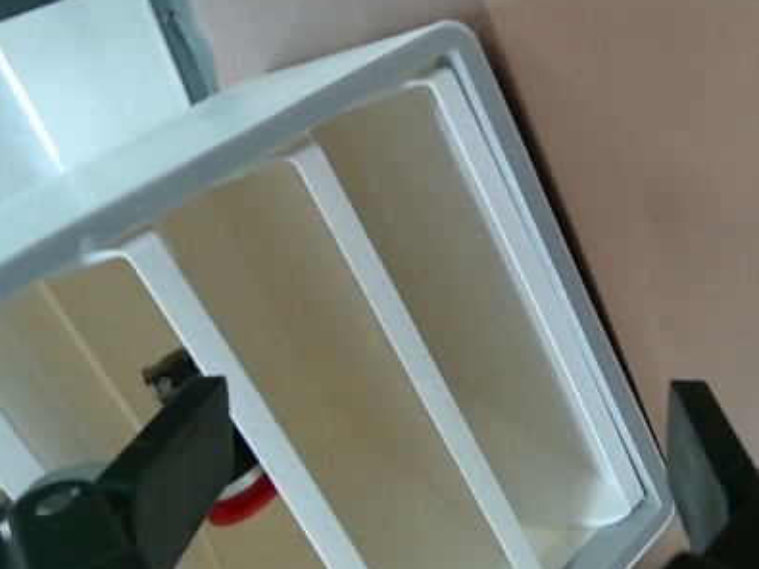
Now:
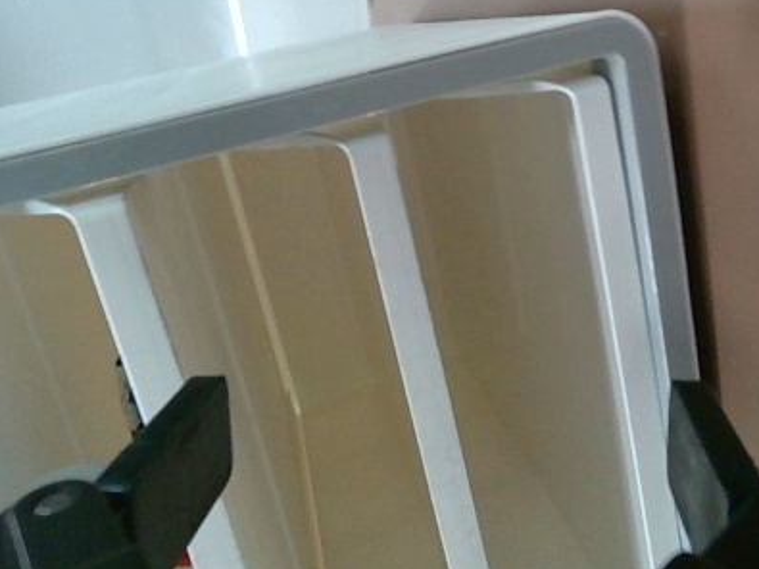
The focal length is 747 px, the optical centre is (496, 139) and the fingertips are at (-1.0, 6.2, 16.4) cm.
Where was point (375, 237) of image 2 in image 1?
[336, 228]
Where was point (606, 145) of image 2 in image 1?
[465, 117]
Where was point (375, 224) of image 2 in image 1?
[332, 217]
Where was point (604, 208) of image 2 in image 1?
[479, 166]
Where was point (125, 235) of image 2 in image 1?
[168, 260]
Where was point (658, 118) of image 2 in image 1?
[494, 91]
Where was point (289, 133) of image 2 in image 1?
[245, 163]
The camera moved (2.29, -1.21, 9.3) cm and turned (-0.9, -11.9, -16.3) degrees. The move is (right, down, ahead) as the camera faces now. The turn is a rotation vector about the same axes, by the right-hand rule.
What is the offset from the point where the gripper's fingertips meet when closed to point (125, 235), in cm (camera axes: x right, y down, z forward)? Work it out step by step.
Same point in image 1: (168, 260)
Lens distortion: small
Without the rotation = (168, 260) rotated by (0.9, 11.9, 16.3) degrees = (321, 171)
Parallax in x = 321 - 125 = 196 px
Pixels from centre = 321 - 496 = -175 px
Depth = (focal length * move right - pixels from centre * move ahead) / parallax = (747 * 2.29 - (-175) * 9.3) / 196 = (1710.63 - (-1627.5)) / 196 = 3338.13 / 196 = 17.0 cm
Right of the camera = (x - centre x) * depth / focal length = (125 - 496) * 17.0 / 747 = -8.4 cm
Down from the camera = (y - centre y) * depth / focal length = (235 - 139) * 17.0 / 747 = 2.2 cm
Offset = (right, down, depth) - fingertips = (-8.4, 2.2, 17.0) - (-1.0, 6.2, 16.4) = (-7.4, -4.0, 0.6) cm
Would the fingertips close on that exact spot? no
